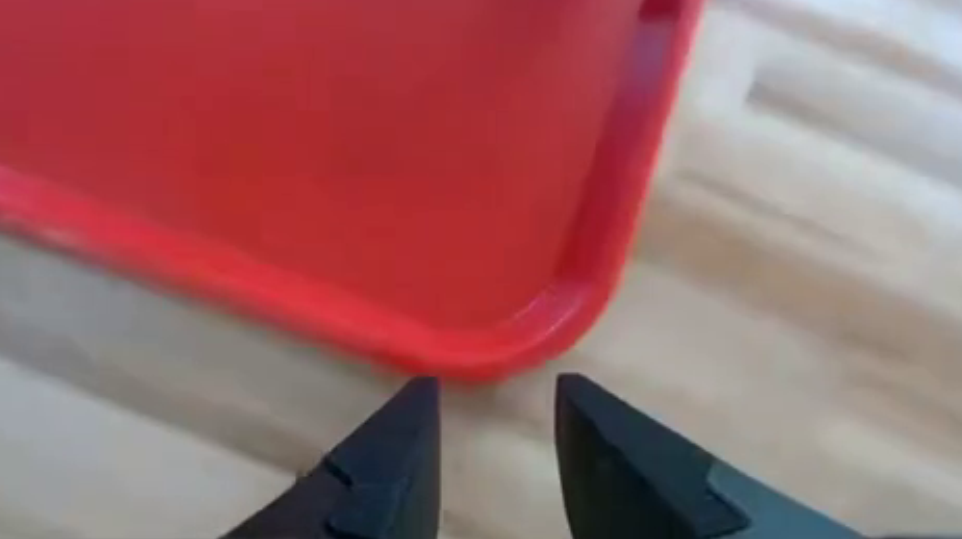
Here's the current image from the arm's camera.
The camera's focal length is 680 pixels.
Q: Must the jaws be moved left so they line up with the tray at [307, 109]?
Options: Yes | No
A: Yes
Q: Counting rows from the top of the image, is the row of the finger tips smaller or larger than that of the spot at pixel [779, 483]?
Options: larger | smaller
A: smaller
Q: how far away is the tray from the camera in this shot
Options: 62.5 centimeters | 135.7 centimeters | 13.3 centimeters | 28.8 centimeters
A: 28.8 centimeters
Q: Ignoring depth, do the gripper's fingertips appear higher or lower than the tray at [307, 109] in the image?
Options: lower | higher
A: lower
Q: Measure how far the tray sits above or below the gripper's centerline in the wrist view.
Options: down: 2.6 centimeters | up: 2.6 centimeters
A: up: 2.6 centimeters
